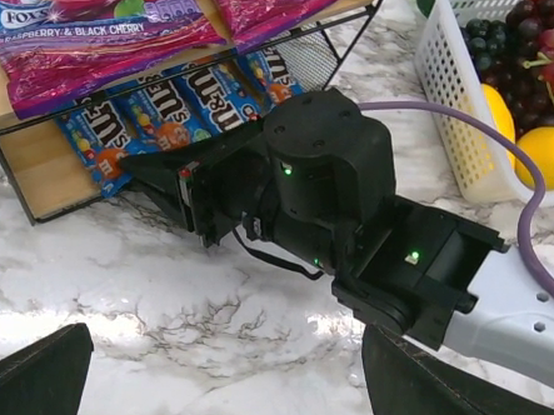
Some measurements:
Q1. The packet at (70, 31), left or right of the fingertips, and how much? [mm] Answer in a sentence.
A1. In the left-right direction, the packet at (70, 31) is displaced from the claw by 91 mm left.

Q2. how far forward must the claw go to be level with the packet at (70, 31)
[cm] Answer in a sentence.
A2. Along where the gripper points, the separation between its tips and the packet at (70, 31) is 19.7 cm.

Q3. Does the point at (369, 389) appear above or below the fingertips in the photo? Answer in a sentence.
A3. In the photo, the point at (369, 389) is below the fingertips.

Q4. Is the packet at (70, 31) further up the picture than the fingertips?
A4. Yes.

